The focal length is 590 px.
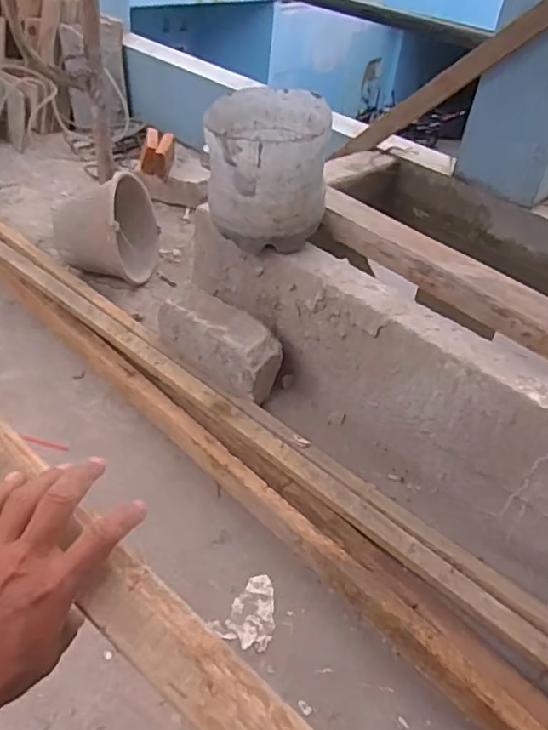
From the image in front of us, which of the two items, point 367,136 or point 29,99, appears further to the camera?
point 29,99

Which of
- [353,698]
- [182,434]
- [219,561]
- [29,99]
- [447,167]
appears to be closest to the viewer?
[353,698]

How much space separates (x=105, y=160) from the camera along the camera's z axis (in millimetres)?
1599

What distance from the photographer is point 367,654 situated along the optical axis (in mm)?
923

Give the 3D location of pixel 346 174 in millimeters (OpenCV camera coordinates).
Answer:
(204, -533, 1650)

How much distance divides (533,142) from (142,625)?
1508 millimetres

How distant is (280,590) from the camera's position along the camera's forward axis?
0.997 meters

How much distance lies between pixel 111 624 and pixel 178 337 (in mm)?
969

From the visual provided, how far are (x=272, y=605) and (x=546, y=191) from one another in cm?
126.0

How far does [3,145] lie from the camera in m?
2.283

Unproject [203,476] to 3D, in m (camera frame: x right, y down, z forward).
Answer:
(-0.140, 0.222, 1.184)

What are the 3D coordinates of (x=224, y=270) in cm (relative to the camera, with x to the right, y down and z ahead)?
(-11.8, -22.6, 140.1)

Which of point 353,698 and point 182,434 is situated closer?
point 353,698

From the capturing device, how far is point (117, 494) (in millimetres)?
1078

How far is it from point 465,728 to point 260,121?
1.157m

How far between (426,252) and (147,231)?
0.806m

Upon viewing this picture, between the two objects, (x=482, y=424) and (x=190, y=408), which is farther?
(x=190, y=408)

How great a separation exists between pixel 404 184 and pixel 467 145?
0.204 m

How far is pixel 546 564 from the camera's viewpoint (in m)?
1.062

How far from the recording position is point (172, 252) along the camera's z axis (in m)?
1.770

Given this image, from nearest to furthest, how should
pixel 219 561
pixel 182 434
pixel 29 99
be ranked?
pixel 219 561 → pixel 182 434 → pixel 29 99

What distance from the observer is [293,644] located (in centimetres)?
92.9

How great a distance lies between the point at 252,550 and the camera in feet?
3.475
